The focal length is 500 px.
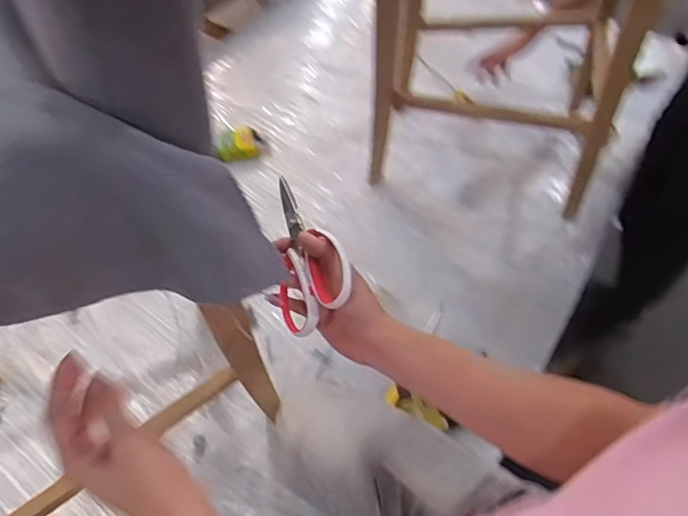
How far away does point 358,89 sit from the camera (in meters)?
1.394

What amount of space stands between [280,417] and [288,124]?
2.683 feet

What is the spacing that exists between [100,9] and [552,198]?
1129 mm

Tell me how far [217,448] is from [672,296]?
1.684m

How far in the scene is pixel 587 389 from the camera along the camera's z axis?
0.437m

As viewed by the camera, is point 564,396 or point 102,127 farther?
point 564,396

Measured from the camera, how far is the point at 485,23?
1203 mm

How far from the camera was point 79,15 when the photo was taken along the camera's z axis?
0.771 ft

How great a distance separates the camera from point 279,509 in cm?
78.1

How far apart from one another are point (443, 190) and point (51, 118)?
1021mm

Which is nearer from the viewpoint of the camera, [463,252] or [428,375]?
[428,375]

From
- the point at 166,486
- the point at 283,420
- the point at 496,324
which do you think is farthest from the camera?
the point at 496,324

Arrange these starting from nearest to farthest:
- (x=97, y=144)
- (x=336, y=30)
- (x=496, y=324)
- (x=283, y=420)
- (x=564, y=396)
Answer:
1. (x=97, y=144)
2. (x=564, y=396)
3. (x=283, y=420)
4. (x=496, y=324)
5. (x=336, y=30)

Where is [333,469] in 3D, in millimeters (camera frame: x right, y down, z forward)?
(-15, 285, 673)

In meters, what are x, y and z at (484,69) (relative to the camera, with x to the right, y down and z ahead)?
(0.365, -0.496, 1.339)

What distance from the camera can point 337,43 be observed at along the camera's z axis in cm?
158.8

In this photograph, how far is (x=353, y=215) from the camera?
1.138 metres

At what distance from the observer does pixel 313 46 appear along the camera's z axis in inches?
62.86

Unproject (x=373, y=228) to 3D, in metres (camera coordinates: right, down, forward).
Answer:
(0.063, -0.065, 1.108)

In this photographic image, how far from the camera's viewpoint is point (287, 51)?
1.532 m

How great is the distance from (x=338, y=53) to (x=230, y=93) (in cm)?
38.9

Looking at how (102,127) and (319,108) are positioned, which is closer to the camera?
(102,127)

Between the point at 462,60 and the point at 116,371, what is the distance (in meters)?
1.149
